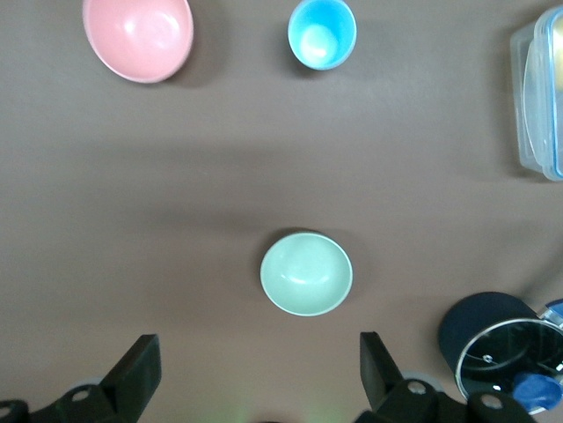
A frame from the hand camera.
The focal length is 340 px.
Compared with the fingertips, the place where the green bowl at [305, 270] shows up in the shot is higher.
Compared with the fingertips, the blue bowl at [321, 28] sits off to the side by 6.3cm to the right.
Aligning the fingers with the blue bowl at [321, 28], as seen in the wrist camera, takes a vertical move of 26.6cm up.
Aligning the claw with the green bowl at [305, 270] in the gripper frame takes 5.0cm to the right and 7.9cm down.
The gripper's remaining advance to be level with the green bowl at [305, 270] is 38.1cm.
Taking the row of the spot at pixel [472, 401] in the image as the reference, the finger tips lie above it.
